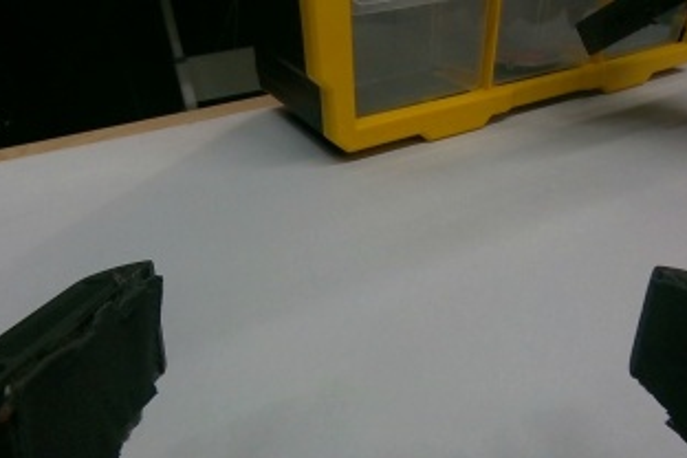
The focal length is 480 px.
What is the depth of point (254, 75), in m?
1.63
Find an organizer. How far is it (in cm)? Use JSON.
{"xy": [388, 71], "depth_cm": 32.2}
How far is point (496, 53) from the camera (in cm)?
35.4
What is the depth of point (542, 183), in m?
0.29
